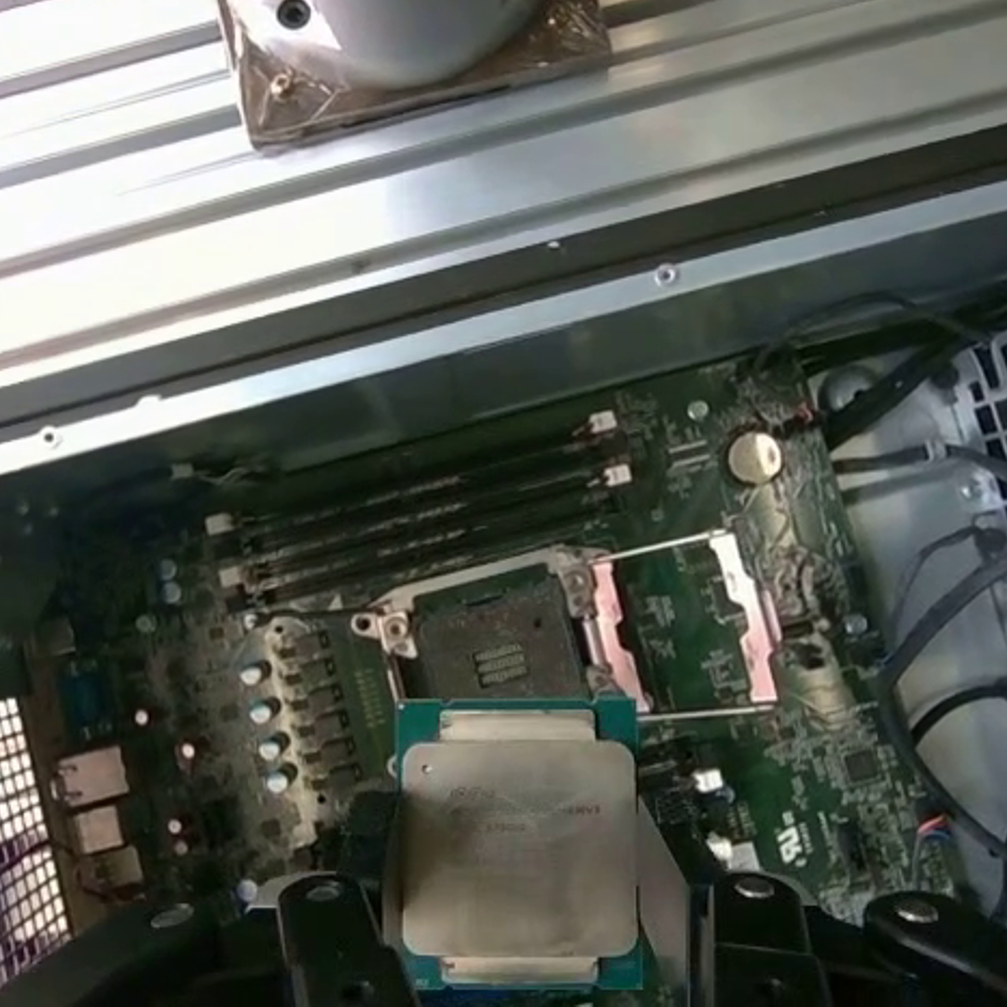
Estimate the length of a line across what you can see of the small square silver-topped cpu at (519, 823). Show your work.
Real size ≈ 3.9 cm
Edges: (519, 740), (519, 958)
Apparent size = 958 - 740 = 218 px
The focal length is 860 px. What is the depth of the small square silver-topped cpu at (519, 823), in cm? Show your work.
Distance from the camera = focal length * real size / apparent size = 860 * 3.9 / 218 = 15.4 cm
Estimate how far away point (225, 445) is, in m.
0.280
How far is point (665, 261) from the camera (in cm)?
18.5
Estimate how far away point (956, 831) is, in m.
0.326
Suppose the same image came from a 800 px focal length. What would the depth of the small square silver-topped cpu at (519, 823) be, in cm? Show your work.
Distance from the camera = focal length * real size / apparent size = 800 * 3.9 / 218 = 14.3 cm
